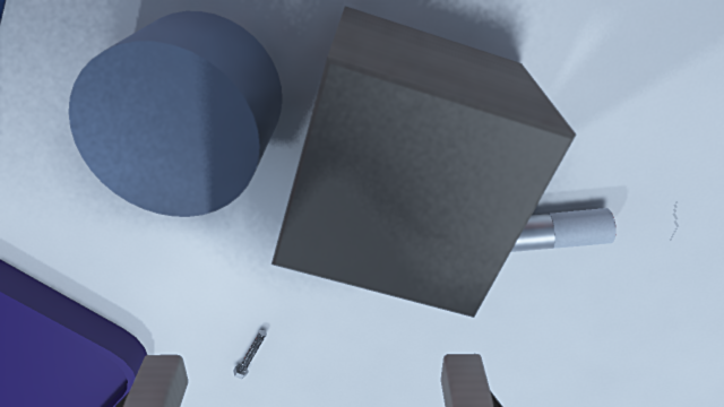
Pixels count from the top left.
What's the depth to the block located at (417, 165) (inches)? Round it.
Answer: 4in
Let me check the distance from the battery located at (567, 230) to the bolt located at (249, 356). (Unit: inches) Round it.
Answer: 5in
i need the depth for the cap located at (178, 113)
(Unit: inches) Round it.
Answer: 5in
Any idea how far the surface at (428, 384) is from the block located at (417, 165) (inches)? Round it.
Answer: 5in
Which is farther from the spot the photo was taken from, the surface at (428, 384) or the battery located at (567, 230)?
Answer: the surface at (428, 384)
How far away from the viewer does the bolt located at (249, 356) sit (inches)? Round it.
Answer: 8in
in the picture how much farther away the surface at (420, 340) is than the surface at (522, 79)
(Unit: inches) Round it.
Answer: 3in
